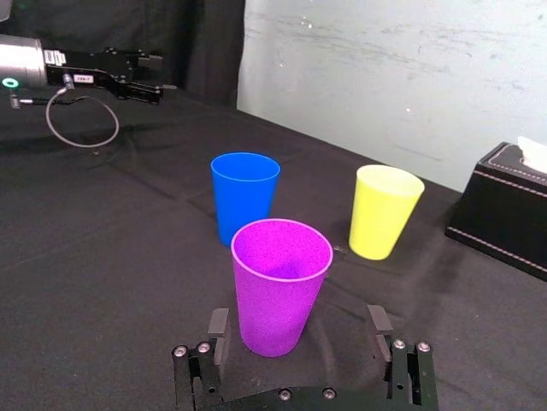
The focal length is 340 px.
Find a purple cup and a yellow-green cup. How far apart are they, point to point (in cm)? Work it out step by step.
Purple cup: at (282, 256), depth ≈ 25.2 cm
Yellow-green cup: at (388, 192), depth ≈ 29.5 cm
Difference across the image ≈ 10.6 cm
Depth difference = 29.5 - 25.2 = 4.3 cm
Straight-line distance = √(difference across the image² + depth difference²) = √(10.6² + 4.3²) = 11.4 cm
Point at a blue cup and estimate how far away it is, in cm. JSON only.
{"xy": [244, 173], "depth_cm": 34.8}
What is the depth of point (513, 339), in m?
0.273
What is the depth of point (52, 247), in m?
0.306
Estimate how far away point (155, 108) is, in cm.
70.7
